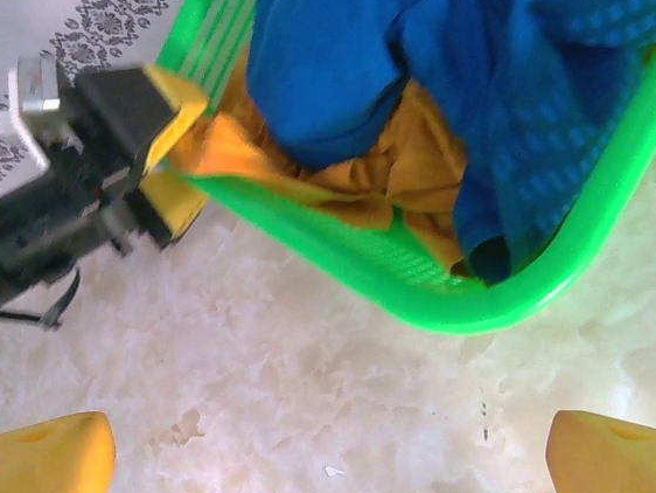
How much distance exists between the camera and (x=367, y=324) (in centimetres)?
32.9

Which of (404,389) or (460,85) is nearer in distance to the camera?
(460,85)

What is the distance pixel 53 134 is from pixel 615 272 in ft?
1.081

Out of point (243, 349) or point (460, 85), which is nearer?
point (460, 85)

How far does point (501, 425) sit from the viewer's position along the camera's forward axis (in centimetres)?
26.0

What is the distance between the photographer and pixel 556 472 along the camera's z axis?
0.091 metres

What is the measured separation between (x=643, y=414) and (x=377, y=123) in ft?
0.710

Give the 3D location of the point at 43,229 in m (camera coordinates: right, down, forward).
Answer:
(-0.164, -0.010, 0.264)

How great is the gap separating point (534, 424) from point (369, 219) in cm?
15.3

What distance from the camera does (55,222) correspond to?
0.872 ft

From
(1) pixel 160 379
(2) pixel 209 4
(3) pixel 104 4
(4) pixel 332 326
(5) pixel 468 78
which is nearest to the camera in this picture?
(5) pixel 468 78

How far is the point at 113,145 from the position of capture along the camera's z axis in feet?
0.816

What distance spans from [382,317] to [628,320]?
0.484 feet

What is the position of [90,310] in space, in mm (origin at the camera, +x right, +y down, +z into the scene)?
(-291, 78, 558)

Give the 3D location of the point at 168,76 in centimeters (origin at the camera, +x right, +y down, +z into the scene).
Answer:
(-9.2, -9.8, 26.8)

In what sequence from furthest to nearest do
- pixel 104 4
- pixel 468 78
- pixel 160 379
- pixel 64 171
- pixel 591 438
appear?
pixel 104 4
pixel 160 379
pixel 64 171
pixel 468 78
pixel 591 438

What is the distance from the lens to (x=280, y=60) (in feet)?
0.965

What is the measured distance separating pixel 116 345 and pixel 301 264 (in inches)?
10.57

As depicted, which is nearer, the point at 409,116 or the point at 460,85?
the point at 460,85

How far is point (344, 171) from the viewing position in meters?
0.299

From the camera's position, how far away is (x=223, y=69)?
419mm

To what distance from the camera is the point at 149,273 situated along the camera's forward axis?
50.2 centimetres

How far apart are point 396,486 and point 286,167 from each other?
0.223 metres
